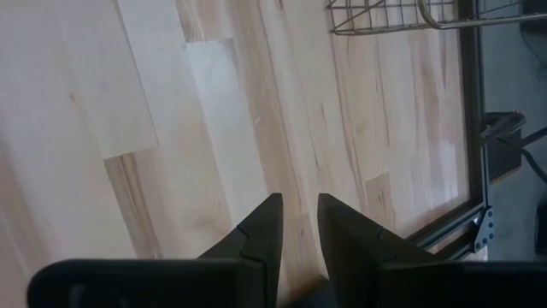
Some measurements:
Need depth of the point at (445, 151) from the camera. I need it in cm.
41.7 centimeters.
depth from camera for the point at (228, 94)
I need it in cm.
26.0 centimeters.
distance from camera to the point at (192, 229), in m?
0.256 meters.
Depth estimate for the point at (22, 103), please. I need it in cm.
19.4 centimeters.
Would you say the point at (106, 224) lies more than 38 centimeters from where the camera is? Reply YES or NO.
NO.
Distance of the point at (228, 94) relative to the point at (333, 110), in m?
0.124 meters.
